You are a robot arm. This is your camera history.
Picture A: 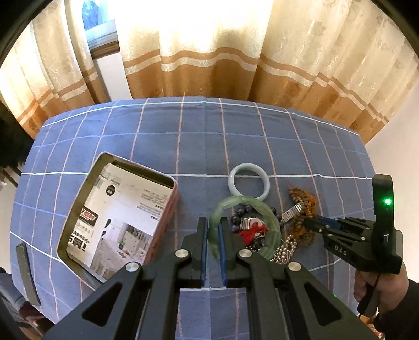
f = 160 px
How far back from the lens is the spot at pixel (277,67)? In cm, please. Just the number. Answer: 50.9
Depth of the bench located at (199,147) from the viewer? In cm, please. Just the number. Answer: 29.3
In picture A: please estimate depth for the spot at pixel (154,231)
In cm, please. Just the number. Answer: 18.1
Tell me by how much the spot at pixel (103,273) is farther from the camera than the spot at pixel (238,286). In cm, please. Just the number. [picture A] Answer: 11.5
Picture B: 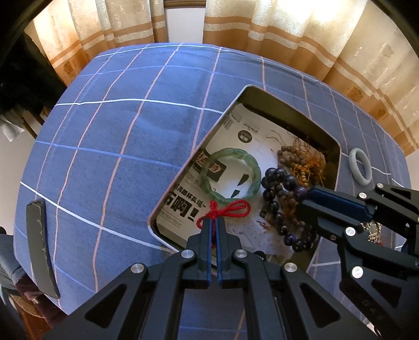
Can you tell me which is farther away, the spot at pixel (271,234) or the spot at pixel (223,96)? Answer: spot at pixel (223,96)
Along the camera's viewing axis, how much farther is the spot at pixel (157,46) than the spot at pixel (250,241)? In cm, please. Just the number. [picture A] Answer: 25.7
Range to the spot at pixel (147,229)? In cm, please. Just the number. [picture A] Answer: 22.3
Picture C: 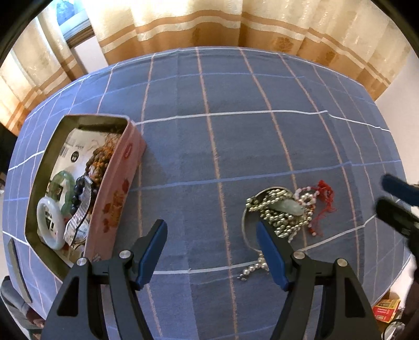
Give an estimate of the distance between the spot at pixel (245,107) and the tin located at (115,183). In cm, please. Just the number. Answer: 18.8
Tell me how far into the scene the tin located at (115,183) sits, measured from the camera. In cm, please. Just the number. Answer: 13.8
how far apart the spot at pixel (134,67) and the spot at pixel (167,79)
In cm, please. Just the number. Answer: 9.3
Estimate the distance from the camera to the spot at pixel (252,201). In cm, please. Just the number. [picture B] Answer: 17.3
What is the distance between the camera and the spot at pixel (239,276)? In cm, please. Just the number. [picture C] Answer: 14.0
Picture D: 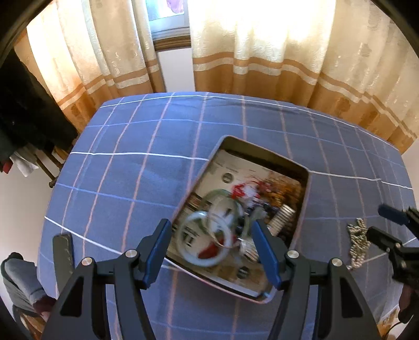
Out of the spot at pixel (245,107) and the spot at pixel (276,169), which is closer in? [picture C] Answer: spot at pixel (276,169)
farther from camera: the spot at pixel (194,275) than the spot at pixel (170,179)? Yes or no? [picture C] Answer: no
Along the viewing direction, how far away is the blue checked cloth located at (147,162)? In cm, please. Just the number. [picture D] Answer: 27.6
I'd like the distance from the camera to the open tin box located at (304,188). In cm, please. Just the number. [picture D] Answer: 21.1
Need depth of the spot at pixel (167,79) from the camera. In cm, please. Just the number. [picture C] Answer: 21.9
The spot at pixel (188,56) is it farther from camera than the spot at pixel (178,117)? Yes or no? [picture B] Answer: yes
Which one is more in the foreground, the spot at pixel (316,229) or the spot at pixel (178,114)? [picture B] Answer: spot at pixel (316,229)
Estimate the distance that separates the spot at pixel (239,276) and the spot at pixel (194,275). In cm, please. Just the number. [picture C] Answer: 4.5
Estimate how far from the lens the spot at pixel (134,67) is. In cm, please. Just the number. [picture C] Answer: 22.8
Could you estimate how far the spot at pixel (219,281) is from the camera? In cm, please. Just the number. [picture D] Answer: 18.3
